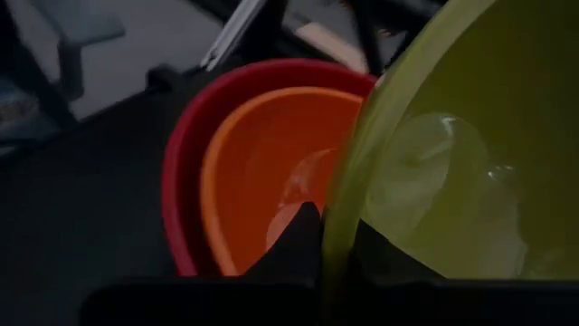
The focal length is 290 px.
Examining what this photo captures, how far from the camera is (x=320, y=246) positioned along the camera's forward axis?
0.073m

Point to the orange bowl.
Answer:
[272, 172]

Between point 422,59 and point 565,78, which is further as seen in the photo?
point 565,78

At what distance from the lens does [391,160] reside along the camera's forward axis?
126 millimetres

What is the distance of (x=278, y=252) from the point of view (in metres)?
0.068

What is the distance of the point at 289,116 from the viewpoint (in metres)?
0.263

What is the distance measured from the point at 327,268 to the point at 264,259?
2.0cm

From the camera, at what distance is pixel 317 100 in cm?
27.3

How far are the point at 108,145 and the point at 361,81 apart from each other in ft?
0.886

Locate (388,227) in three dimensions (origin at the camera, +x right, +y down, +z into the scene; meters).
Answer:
(0.043, 0.028, 0.128)

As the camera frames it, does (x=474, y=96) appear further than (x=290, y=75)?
No

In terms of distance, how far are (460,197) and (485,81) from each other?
0.054 metres

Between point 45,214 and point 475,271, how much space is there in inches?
11.70

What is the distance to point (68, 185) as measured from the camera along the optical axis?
9.82 inches

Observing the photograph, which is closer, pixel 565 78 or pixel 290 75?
pixel 565 78

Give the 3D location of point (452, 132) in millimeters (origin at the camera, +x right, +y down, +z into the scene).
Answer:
(74, -14, 133)

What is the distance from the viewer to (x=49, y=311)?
0.638 feet

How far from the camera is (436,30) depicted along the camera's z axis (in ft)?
0.233
